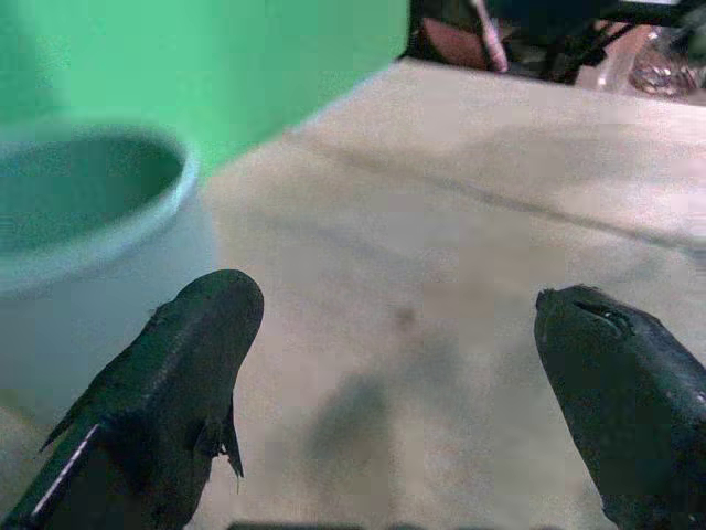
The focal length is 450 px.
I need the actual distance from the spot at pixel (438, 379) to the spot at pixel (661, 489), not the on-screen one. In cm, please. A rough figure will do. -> 11
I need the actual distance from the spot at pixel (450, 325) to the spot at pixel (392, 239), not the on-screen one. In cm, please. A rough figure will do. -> 6
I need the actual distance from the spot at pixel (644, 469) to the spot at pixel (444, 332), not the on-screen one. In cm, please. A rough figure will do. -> 13
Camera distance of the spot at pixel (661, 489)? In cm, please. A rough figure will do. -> 6
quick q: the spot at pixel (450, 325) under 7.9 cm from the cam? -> No.
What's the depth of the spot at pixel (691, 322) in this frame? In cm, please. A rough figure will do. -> 20
